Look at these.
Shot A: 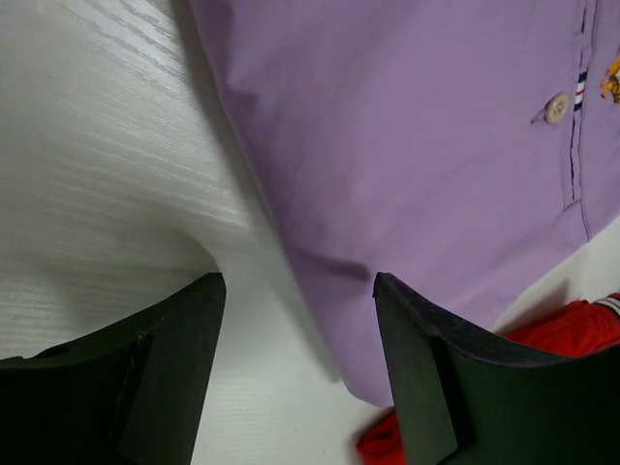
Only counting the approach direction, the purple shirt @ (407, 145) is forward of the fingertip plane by 0.036 m.
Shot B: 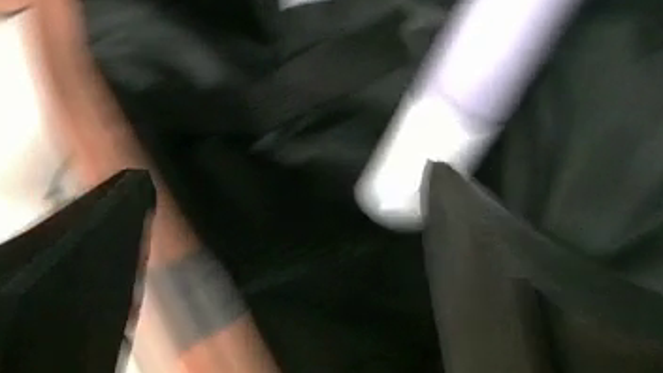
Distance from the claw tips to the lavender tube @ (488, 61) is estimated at 0.113 m.
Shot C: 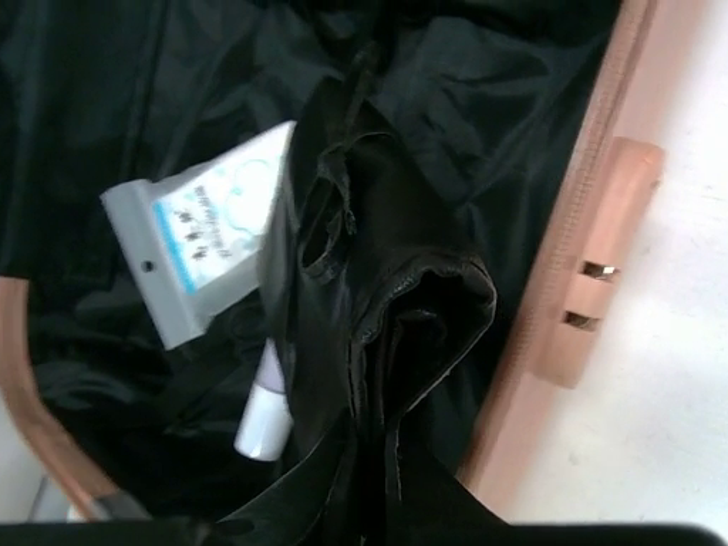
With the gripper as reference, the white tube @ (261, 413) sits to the left.
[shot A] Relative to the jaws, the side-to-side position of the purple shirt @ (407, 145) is 0.042 m to the right.
